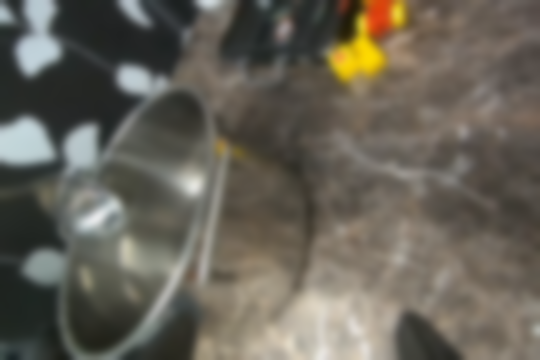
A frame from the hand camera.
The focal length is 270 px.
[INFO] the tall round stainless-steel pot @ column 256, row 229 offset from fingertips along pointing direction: 13.9 centimetres
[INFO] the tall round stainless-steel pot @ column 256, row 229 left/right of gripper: left
